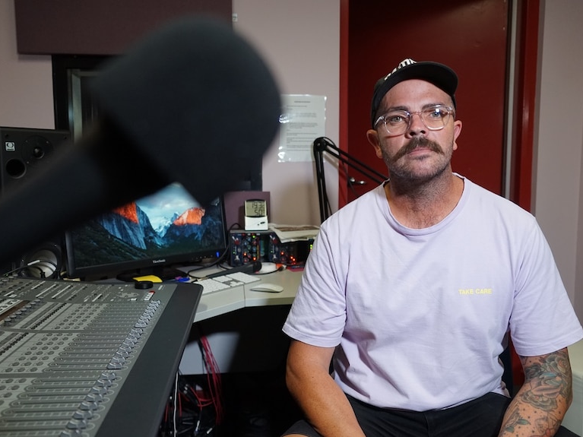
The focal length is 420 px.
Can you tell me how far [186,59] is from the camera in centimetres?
26

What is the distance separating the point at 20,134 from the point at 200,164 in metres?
1.35

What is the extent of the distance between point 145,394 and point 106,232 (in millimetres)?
1020

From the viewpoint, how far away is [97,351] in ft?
2.55

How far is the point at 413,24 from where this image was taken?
9.12 ft

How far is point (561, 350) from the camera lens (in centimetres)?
111

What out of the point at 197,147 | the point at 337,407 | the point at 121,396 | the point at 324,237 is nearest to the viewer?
the point at 197,147

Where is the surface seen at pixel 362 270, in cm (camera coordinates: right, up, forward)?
(20, -15, 119)

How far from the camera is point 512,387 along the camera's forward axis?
125 centimetres

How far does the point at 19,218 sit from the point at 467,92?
293 cm

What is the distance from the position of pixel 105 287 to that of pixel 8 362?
0.48 m

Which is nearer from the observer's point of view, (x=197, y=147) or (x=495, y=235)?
(x=197, y=147)

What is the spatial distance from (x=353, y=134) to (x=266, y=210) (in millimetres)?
1140

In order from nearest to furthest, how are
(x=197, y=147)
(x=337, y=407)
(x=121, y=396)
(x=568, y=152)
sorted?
(x=197, y=147) < (x=121, y=396) < (x=337, y=407) < (x=568, y=152)

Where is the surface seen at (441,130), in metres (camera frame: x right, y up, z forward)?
(0.44, 0.26, 1.22)

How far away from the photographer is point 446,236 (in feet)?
3.83

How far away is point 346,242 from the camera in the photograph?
122 cm

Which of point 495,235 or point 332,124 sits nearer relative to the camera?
point 495,235

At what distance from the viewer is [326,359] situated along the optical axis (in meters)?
1.16

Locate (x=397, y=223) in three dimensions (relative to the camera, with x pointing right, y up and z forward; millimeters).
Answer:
(308, -13, 1206)

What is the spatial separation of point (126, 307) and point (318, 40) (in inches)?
70.7

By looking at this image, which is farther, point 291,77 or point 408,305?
point 291,77

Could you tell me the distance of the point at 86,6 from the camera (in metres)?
2.06
